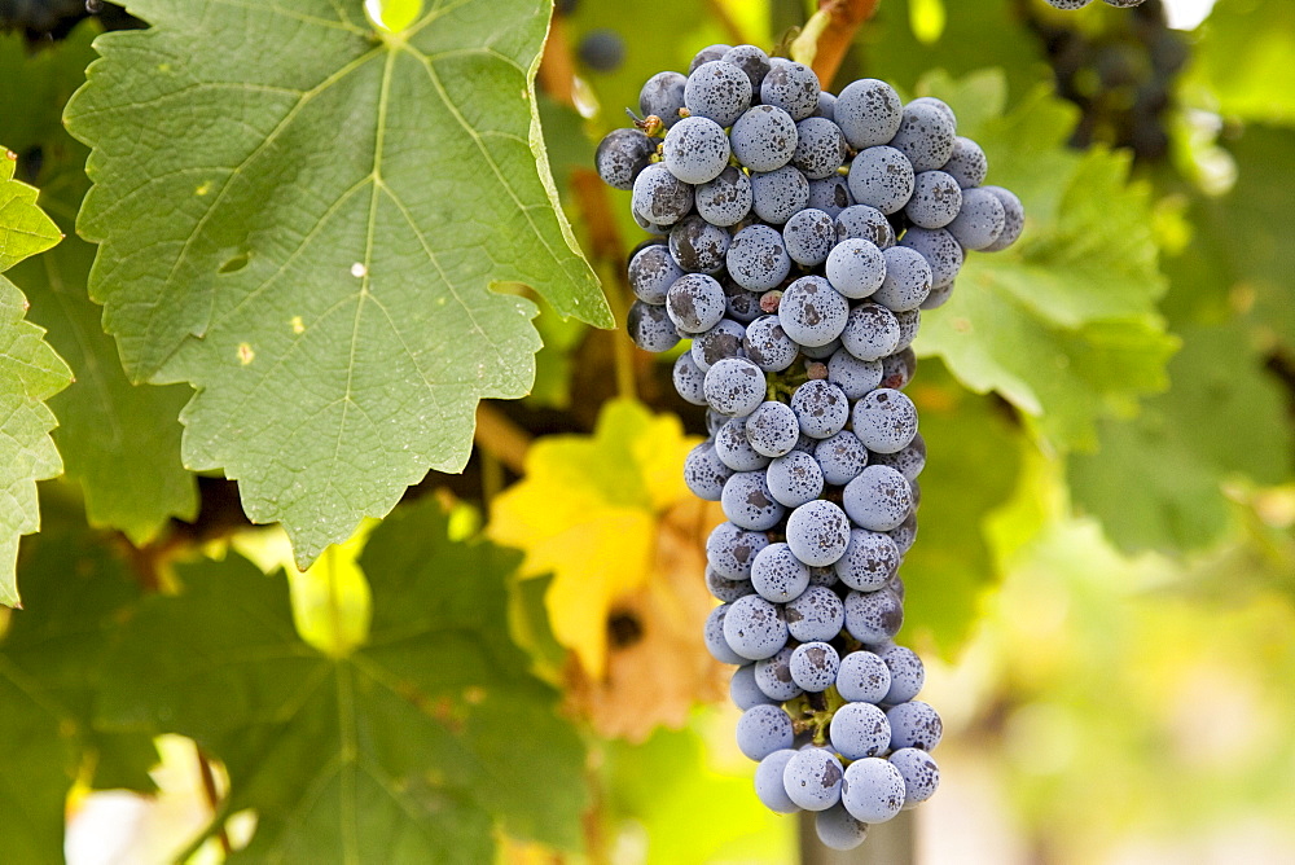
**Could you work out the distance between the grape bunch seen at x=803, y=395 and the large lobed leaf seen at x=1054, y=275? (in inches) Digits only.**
5.7

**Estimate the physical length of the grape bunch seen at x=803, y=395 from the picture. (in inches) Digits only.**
5.8

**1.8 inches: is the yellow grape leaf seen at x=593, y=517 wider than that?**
yes

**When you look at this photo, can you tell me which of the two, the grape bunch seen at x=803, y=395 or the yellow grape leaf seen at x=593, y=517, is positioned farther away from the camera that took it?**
yellow grape leaf

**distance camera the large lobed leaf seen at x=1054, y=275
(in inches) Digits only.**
16.1

